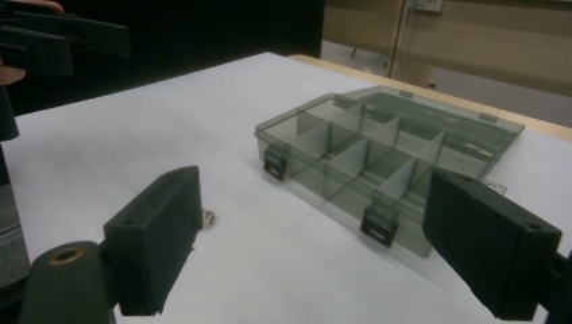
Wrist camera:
### How far does the camera sit from point (397, 91)? A rough figure will do. Reply in plain English.
Close to 18 inches.

### Say the depth of point (332, 150). A rough figure will do. Reply in plain English.
About 13 inches from the camera.

### Which is farther out, point (547, 230) or point (448, 51)? Reply in plain English.
Point (448, 51) is further.

### Is point (333, 200) more remote from the camera than point (406, 56)?
no

### What's the distance between point (333, 200) and point (332, 150)? A rough figure will do. Reply in plain English.
Around 3 inches.

